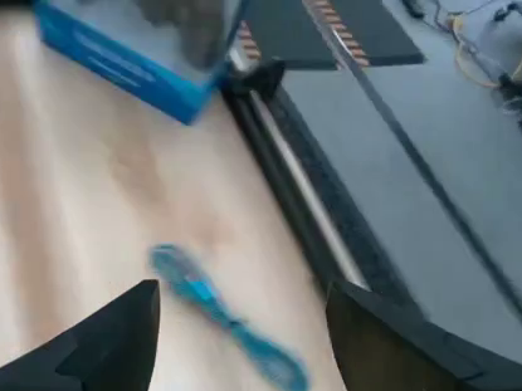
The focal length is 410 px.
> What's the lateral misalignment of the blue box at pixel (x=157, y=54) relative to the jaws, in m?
Left by 0.053 m.
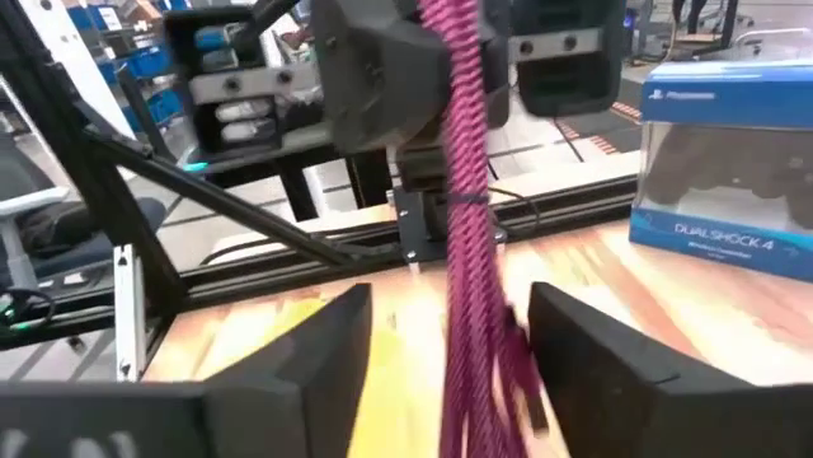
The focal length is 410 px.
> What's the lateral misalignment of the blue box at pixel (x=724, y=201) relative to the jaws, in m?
Right by 0.293 m.
